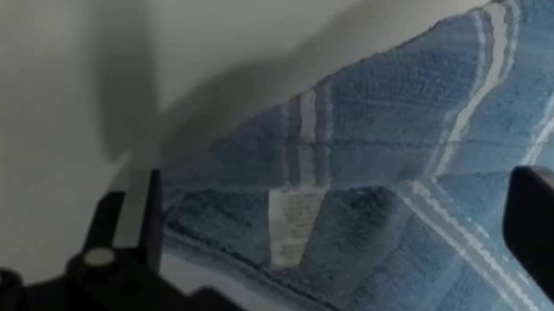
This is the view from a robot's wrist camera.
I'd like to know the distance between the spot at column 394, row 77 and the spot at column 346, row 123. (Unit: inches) Around 0.7 inches.
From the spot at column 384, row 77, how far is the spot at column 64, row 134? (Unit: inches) Around 3.6 inches.
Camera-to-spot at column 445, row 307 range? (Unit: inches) Around 10.7 inches.
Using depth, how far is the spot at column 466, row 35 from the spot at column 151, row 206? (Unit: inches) Around 4.7 inches.
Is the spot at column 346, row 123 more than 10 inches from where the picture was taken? No.
